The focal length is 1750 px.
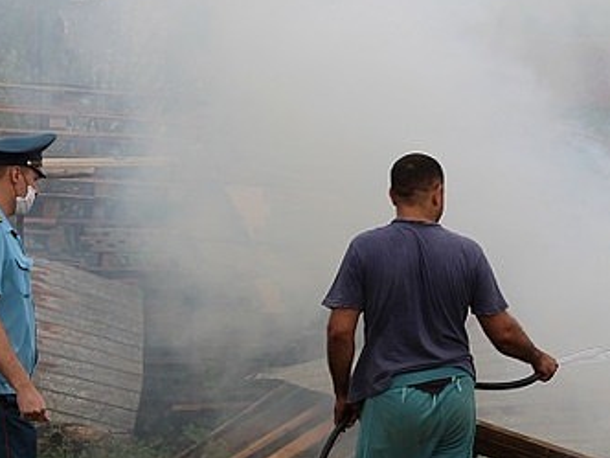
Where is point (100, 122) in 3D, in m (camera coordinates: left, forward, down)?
(1.92, 16.76, -1.01)

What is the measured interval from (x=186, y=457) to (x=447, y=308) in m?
8.01

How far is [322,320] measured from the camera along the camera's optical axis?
1525 cm

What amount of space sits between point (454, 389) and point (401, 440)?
0.95ft

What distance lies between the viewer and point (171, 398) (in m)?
15.5

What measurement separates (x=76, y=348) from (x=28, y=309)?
771cm

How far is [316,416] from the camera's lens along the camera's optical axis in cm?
1395

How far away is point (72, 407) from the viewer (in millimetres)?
14261

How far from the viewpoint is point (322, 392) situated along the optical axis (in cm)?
1365

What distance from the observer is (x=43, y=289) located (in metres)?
14.7

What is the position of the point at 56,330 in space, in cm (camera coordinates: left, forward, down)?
(202, 1449, 82)

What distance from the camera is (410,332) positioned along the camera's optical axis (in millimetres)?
6830

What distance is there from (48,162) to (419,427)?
9.29 m

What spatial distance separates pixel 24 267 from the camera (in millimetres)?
6834

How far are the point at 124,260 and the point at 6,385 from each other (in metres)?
9.11

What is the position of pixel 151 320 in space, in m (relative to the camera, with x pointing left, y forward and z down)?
(1.35, 15.62, 0.81)

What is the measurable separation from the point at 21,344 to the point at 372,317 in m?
1.36

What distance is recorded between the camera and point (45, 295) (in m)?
14.7
